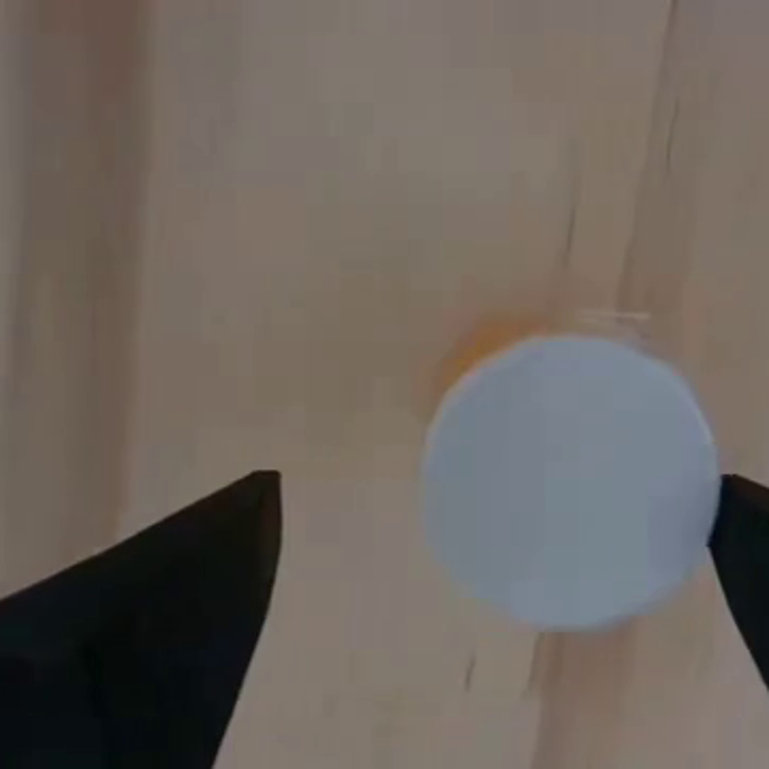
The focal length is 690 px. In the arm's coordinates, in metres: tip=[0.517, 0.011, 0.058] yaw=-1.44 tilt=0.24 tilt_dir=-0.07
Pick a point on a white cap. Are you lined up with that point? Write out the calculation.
White cap: at (569, 475)
Where the gripper would land: (510, 511)
Error right in the image ≈ 0.008 m
Error up in the image ≈ 0.008 m
Image right, in the arm's axes = (cos(yaw), sin(yaw)) = (cos(-1.44), sin(-1.44)) = (0.130, -0.991)
Image up, in the arm's axes = (-sin(yaw), cos(yaw)) = (0.991, 0.130)
Move = error right × image right + error up × image up = 0.008 × (0.130, -0.991) + 0.008 × (0.991, 0.130) = (0.009, -0.007) m
Target = tip + move = (0.517, 0.011) + (0.009, -0.007) = (0.526, 0.004) m
Length of the move = √(0.009² + (-0.007)²) = 0.011 m
Lined up (within 0.02 m)? 0.011 < 0.02, so yes
